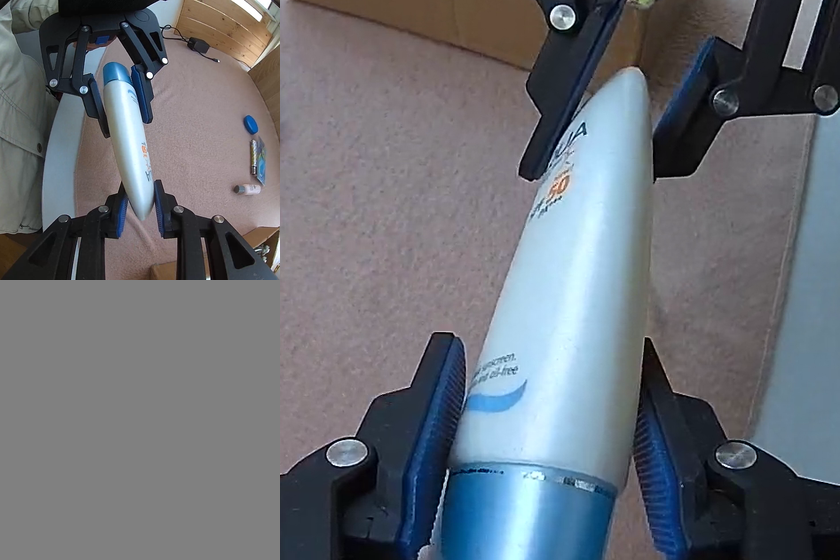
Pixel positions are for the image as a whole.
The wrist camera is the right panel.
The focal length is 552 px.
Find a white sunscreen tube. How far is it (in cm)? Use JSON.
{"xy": [584, 275], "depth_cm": 10.5}
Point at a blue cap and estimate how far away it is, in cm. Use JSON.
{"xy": [521, 559], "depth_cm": 7.2}
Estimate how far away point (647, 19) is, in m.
0.247
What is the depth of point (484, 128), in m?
0.272
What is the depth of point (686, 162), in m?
0.146
